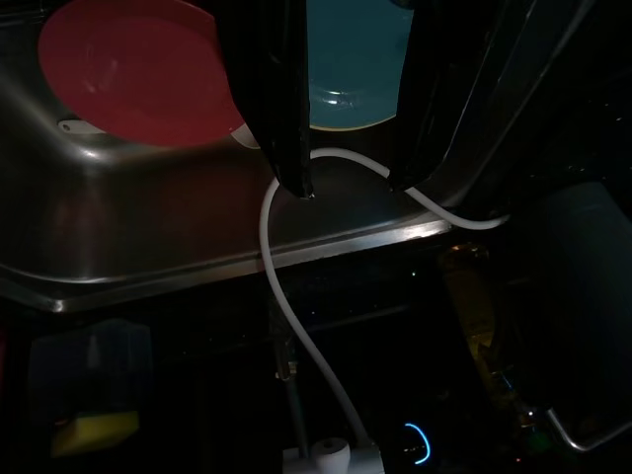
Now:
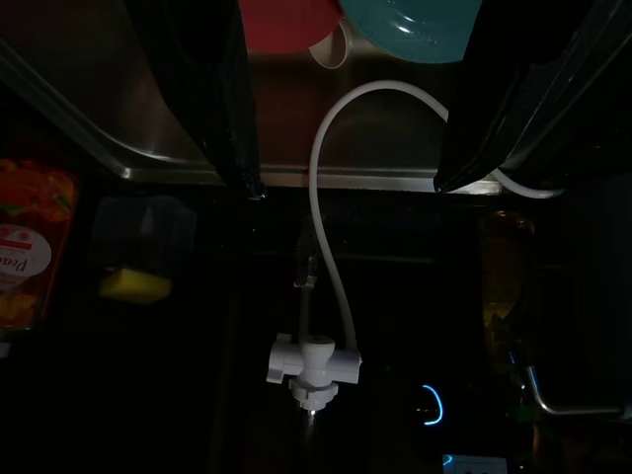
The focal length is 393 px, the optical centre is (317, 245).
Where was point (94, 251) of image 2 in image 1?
[36, 406]
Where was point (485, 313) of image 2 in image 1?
[471, 347]
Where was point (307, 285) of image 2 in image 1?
[290, 374]
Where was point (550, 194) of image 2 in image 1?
[497, 222]
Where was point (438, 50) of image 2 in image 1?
[362, 115]
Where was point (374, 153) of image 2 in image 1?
[322, 221]
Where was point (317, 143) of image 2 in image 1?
[263, 225]
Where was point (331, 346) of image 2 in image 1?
[346, 449]
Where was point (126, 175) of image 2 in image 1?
[59, 308]
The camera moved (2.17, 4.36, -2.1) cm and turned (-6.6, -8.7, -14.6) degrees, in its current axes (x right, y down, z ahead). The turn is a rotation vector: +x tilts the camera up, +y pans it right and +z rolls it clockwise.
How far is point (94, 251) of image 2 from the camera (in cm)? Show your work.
Same point in image 1: (36, 406)
Lens distortion: small
Corrected for the turn = (36, 406) rotated by (6.6, 8.7, 14.6) degrees = (102, 285)
Shift in y = 285 - 251 = 34 px
Pixels from centre = 285 - 245 = 40 px
Depth = (focal length · move down - pixels from centre · move ahead) / shift = (393 · 4.36 - 40 · (-2.1)) / 34 = (1713.48 - (-84)) / 34 = 1797.48 / 34 = 52.9 cm
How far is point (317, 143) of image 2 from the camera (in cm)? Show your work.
Same point in image 1: (263, 225)
Lens distortion: small
Corrected for the turn = (263, 225) rotated by (6.6, 8.7, 14.6) degrees = (335, 174)
Shift in y = 174 - 143 = 31 px
Pixels from centre = 174 - 245 = -71 px
Depth = (focal length · move down - pixels from centre · move ahead) / shift = (393 · 4.36 - (-71) · (-2.1)) / 31 = (1713.48 - 149.1) / 31 = 1564.38 / 31 = 50.5 cm
